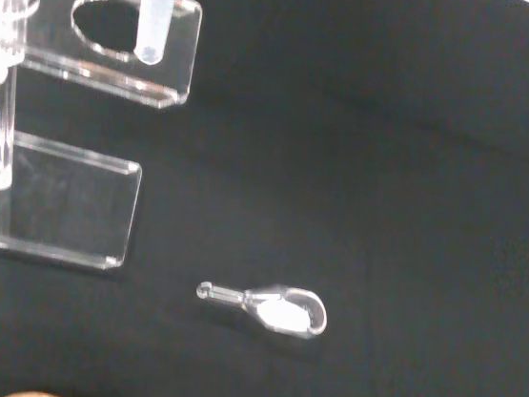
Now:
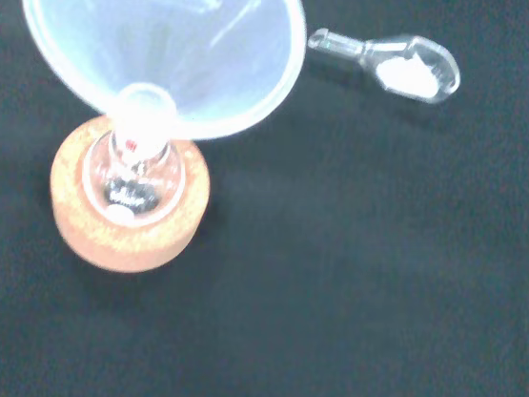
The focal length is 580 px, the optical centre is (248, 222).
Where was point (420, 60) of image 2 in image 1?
[294, 303]
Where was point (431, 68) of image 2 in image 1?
[303, 307]
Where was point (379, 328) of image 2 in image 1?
out of view
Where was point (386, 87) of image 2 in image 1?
[266, 325]
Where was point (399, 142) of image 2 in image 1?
[276, 378]
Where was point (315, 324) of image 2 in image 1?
out of view
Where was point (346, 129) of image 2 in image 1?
[229, 369]
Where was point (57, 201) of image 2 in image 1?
out of view
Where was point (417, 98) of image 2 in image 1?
[292, 334]
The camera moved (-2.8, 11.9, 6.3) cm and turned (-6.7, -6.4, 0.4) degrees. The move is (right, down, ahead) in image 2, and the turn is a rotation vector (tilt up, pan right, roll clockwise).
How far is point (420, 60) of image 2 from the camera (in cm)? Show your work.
Match in image 1: (294, 303)
Lens distortion: small
Without the rotation = (294, 303) rotated by (6.7, 6.4, -0.4) degrees = (360, 235)
Disparity in y = 235 - 60 = 175 px
Pixels from centre = 235 - 222 = 13 px
Depth = (focal length * move down - pixels from centre * move ahead) / disparity = (580 * 11.9 - 13 * 6.3) / 175 = (6902 - 81.9) / 175 = 6820.1 / 175 = 39.0 cm
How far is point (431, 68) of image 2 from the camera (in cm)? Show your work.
Match in image 1: (303, 307)
Lens distortion: small
Without the rotation = (303, 307) rotated by (6.7, 6.4, -0.4) degrees = (369, 239)
Disparity in y = 239 - 68 = 171 px
Pixels from centre = 239 - 222 = 17 px
Depth = (focal length * move down - pixels from centre * move ahead) / disparity = (580 * 11.9 - 17 * 6.3) / 171 = (6902 - 107.1) / 171 = 6794.9 / 171 = 39.7 cm
